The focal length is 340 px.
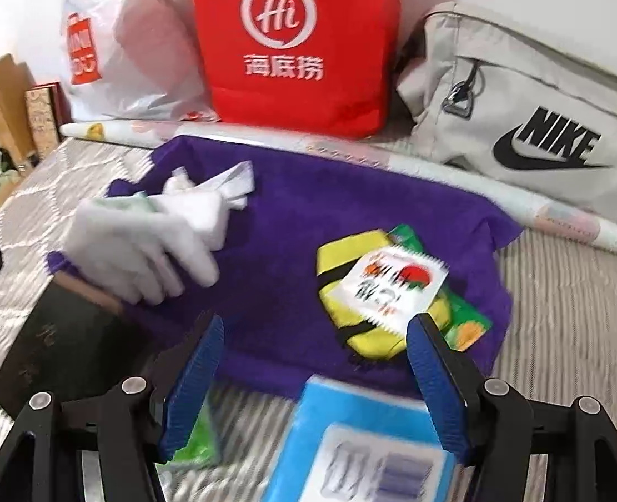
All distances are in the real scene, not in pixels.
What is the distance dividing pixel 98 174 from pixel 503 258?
49.3 cm

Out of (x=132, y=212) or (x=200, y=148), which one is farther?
(x=200, y=148)

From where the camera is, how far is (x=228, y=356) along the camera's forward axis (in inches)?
8.21

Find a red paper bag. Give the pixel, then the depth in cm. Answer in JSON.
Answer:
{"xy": [292, 24], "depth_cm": 30.3}

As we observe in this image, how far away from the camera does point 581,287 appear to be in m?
0.264

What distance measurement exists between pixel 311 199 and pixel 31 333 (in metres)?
0.276

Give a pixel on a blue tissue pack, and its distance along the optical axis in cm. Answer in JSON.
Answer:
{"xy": [353, 480], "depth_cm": 13.9}

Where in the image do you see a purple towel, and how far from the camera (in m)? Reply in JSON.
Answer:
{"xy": [353, 208], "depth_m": 0.320}

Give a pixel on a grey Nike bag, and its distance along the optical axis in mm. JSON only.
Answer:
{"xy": [536, 124], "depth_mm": 265}

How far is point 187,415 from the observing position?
7.9 cm

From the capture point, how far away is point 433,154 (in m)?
0.339

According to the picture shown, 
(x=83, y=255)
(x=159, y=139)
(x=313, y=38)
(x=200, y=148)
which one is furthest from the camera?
(x=159, y=139)

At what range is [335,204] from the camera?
1.065 feet

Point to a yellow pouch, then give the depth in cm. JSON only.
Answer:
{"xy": [364, 313], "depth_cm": 21.8}

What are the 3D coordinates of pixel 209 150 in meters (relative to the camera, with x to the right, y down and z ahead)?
(-0.108, -0.108, 0.348)

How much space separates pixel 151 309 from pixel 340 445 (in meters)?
0.182

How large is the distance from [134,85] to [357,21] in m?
0.288

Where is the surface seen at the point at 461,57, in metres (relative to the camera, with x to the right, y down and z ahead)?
(0.157, -0.196, 0.283)

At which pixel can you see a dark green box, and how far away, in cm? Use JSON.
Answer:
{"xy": [59, 352], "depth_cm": 17.4}

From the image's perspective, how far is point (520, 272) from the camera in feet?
0.923

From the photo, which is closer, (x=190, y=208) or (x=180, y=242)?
(x=180, y=242)

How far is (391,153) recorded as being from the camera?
328 millimetres

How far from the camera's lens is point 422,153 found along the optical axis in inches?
13.91
